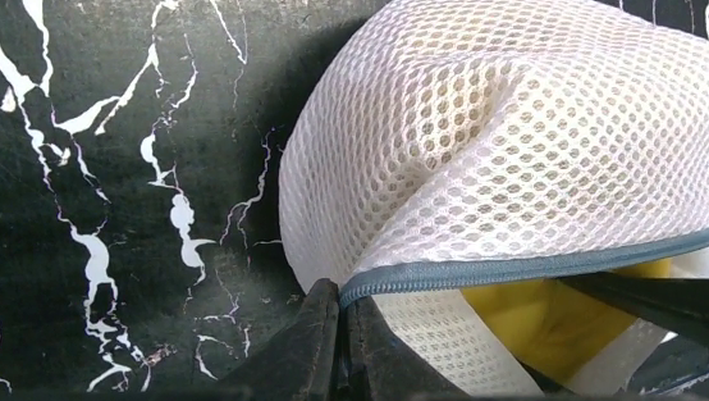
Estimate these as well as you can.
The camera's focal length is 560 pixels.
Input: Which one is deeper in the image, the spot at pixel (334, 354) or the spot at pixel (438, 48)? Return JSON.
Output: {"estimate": "spot at pixel (438, 48)"}
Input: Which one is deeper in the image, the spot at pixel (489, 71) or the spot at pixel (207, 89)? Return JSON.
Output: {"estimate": "spot at pixel (207, 89)"}
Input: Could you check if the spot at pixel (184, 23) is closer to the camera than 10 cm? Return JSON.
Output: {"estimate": false}
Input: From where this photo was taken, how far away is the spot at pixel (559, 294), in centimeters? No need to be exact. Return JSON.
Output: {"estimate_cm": 22}
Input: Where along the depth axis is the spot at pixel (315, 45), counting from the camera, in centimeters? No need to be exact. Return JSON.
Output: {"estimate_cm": 22}
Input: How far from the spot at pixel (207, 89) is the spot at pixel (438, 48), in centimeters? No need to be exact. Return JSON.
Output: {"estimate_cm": 9}
